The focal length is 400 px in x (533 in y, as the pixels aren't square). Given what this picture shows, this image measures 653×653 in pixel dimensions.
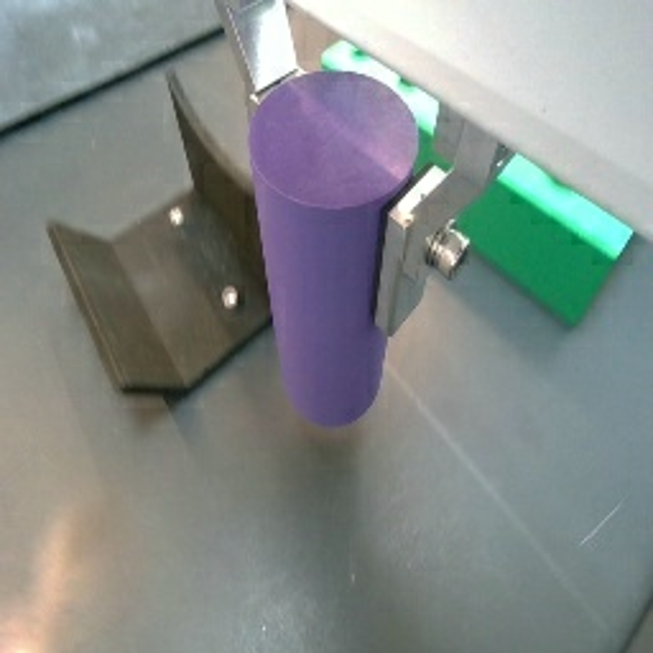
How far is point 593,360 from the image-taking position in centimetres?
23.8

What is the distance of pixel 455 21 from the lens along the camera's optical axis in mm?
67

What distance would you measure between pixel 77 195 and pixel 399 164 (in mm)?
309

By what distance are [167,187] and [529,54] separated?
31.0 cm

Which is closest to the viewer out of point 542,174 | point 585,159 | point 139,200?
point 585,159

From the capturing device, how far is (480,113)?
70mm

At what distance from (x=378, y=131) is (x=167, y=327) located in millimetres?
182

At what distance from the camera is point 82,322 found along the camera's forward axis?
26.3 centimetres

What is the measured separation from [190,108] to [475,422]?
231 millimetres

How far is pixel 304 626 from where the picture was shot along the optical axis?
0.592ft

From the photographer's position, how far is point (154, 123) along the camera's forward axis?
365mm

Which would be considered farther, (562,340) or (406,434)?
(562,340)

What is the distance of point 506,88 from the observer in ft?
0.214

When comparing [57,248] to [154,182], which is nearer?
[57,248]

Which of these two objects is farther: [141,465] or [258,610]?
[141,465]

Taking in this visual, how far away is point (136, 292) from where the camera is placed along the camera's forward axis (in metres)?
0.263

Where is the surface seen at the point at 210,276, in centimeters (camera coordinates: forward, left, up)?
(26.8, 7.3, 2.5)

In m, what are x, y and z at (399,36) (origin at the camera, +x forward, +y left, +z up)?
(0.076, -0.015, 0.042)

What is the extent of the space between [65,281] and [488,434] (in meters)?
0.289

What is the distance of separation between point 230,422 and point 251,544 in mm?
53

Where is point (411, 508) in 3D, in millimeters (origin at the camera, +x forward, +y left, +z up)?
(203, -47, -70)

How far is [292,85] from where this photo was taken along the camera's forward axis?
12.4 cm

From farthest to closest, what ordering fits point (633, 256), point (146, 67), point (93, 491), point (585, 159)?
1. point (146, 67)
2. point (633, 256)
3. point (93, 491)
4. point (585, 159)
